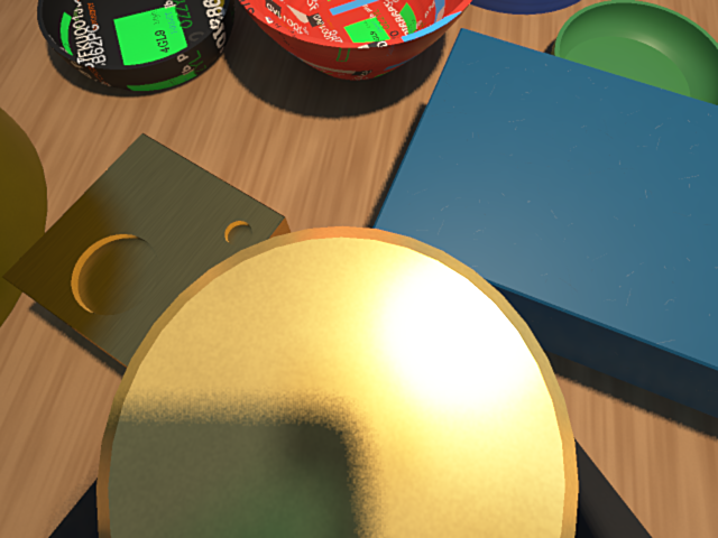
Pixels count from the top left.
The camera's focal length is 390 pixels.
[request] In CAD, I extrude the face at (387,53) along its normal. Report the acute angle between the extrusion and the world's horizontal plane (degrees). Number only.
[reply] 22
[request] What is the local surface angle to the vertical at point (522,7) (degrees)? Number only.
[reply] 1
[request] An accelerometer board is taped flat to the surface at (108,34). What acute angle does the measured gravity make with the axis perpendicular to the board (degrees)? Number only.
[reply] 0
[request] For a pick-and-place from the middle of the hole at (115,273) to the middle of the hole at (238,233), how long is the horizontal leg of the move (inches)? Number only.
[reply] 2
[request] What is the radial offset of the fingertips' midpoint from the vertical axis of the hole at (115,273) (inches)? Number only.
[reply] 4
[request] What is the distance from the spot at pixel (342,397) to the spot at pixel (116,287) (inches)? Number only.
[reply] 5
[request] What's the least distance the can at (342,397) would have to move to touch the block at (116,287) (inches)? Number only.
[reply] 1
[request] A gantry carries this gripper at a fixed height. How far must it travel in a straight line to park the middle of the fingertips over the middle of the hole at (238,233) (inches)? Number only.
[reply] 3
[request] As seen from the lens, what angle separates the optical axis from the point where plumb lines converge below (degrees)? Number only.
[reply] 19
